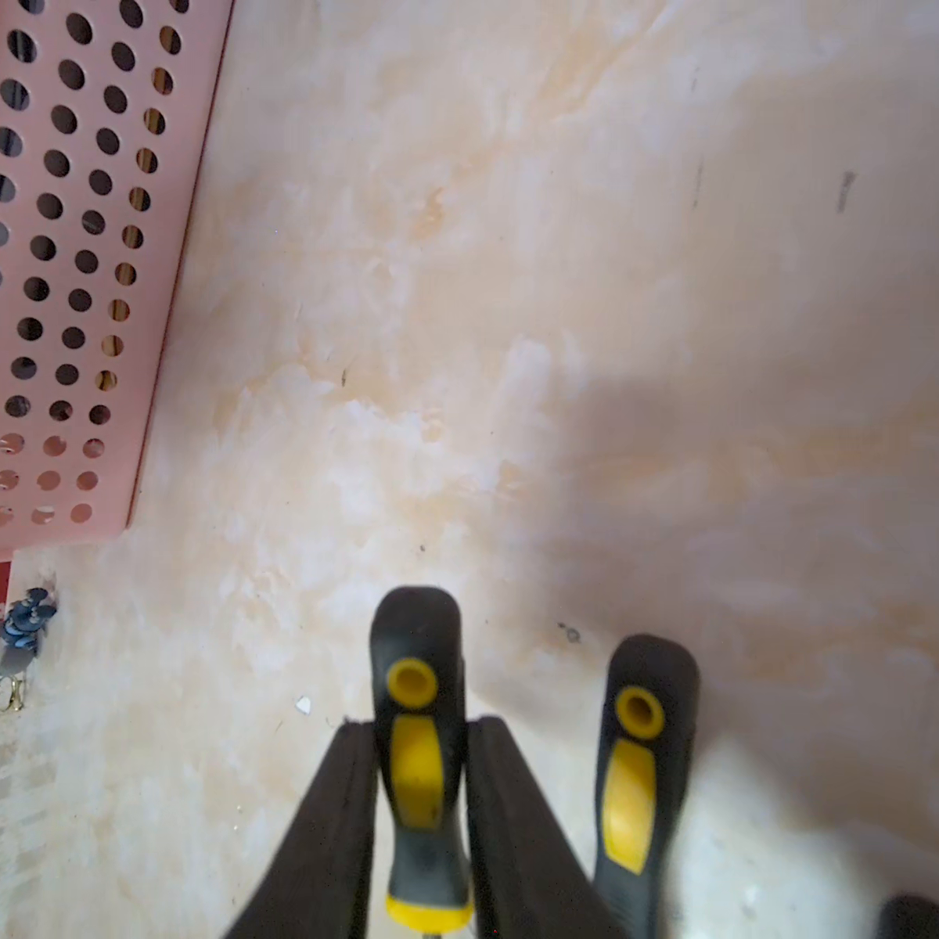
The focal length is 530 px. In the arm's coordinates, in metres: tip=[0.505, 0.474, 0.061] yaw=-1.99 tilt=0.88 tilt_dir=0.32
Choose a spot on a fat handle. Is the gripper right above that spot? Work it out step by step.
Fat handle: pixel (415, 674)
Where the gripper would land: (520, 712)
Offset right in the picture ≈ 0.010 m, after correcting for the viewing angle (in raw pixels, the point is left of the landing spot)
Offset up in the picture ≈ 0.017 m
Picture right, in the arm's axes = (cos(yaw), sin(yaw)) = (cos(-1.99), sin(-1.99)) = (-0.407, -0.913)
Picture up, in the arm's axes = (-sin(yaw), cos(yaw)) = (0.913, -0.407)
Move = offset right × picture right + offset up × picture up = 0.010 × (-0.407, -0.913) + 0.017 × (0.913, -0.407) = (0.011, -0.016) m
Goal = tip + move = (0.505, 0.474) + (0.011, -0.016) = (0.516, 0.458) m
Distance to move = √(0.011² + (-0.016)²) = 0.019 m
Lined up (within 0.02 m)? 0.019 < 0.02, so yes
